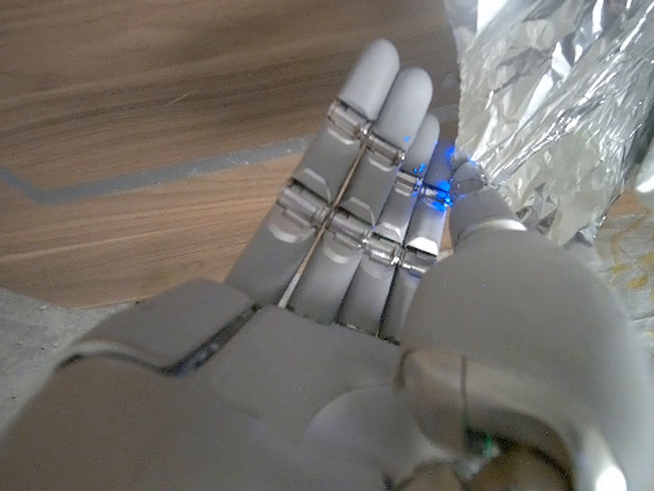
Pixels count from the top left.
pixel (616, 225) distance to camera: 42.0 cm
depth at pixel (141, 44): 23.6 cm
distance camera to pixel (104, 239): 43.0 cm
range to pixel (226, 138): 30.1 cm
pixel (316, 36) camera distance: 22.7 cm
pixel (153, 217) camera range: 39.6 cm
measured depth of pixel (14, 79): 25.9 cm
